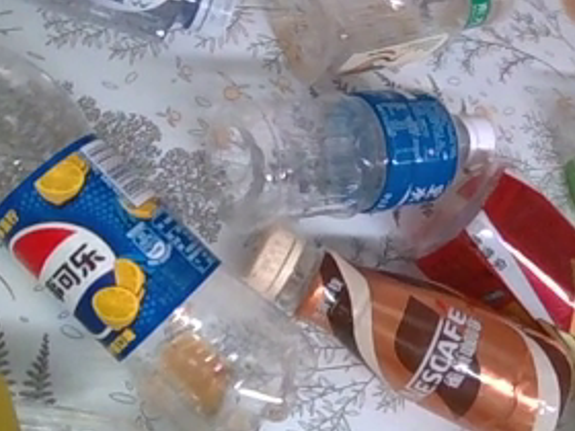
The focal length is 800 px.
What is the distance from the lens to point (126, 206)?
333 mm

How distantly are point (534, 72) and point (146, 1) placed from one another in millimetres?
293

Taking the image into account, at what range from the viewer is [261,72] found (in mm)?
453

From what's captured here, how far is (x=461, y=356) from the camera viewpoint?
37.5 cm

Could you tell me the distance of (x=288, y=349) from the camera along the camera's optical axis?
37.5cm

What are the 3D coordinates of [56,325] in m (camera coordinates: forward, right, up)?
(0.366, -0.097, -0.045)

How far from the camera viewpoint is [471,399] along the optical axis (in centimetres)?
37.5

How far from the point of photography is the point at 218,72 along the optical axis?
0.44 metres

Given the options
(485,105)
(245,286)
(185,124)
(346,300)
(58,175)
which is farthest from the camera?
(485,105)

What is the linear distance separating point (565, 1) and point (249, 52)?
0.941 ft

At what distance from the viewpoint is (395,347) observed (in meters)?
0.38

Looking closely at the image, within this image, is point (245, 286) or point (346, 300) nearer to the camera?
point (245, 286)

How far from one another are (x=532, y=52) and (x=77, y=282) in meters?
0.37

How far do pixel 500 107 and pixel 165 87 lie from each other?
0.743 feet

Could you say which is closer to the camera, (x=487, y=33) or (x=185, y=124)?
(x=185, y=124)

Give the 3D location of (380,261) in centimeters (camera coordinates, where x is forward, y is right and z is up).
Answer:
(44.2, 5.2, -2.5)

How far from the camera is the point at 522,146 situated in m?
0.52

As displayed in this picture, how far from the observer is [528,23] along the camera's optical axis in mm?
564

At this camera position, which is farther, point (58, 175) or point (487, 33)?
point (487, 33)

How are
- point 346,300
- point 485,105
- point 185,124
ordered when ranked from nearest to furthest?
point 346,300 → point 185,124 → point 485,105

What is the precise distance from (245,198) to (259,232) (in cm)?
2.5

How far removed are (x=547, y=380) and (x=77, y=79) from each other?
272mm

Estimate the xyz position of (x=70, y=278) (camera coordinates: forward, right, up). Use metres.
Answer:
(0.329, -0.083, -0.023)
